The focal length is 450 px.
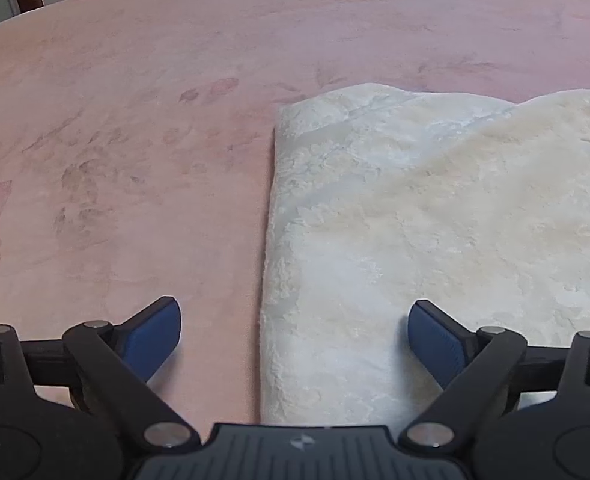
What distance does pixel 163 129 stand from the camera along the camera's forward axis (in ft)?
0.986

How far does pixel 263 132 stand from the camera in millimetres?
283

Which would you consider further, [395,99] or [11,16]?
[11,16]

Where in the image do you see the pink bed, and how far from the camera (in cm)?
[77,132], 30.9 cm

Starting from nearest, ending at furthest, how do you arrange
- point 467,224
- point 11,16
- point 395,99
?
1. point 467,224
2. point 395,99
3. point 11,16

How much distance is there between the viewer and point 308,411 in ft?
0.465

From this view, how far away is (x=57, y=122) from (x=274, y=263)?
255mm

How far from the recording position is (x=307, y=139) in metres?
0.236

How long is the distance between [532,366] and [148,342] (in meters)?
0.101

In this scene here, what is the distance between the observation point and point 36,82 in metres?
0.384

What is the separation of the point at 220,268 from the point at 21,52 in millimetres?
459

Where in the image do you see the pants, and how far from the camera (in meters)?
(474, 217), 0.190 meters

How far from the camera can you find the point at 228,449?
0.205 feet

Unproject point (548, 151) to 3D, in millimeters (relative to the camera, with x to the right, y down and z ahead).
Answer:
(131, -43, 203)

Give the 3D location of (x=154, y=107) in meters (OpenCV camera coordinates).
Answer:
(-0.108, -0.100, 0.323)

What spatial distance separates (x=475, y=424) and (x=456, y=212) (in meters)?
0.138

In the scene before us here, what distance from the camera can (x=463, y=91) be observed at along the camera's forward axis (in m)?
0.305

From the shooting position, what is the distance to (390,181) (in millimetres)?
202

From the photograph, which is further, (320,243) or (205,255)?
(205,255)
